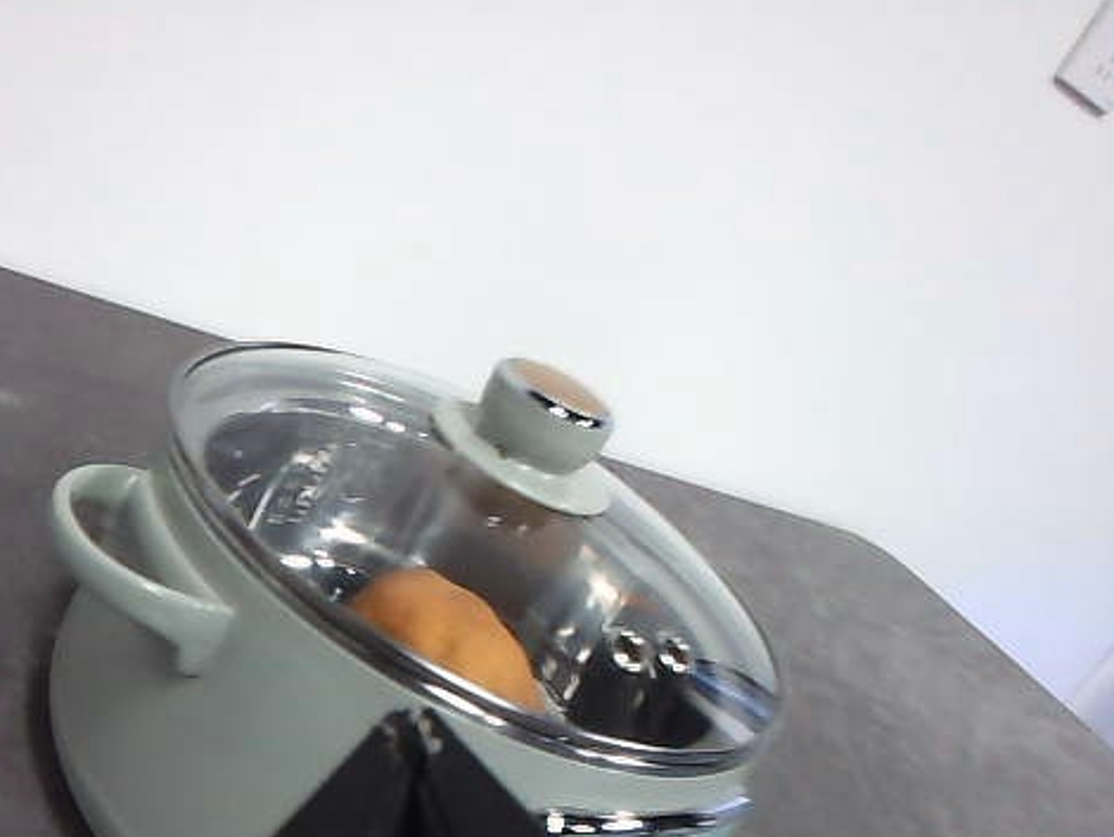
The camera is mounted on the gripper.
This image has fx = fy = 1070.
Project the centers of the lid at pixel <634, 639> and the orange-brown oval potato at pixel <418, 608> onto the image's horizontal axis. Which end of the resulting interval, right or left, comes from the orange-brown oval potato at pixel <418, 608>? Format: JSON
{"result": "left"}
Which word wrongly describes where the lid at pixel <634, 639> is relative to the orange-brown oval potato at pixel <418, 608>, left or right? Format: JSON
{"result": "left"}
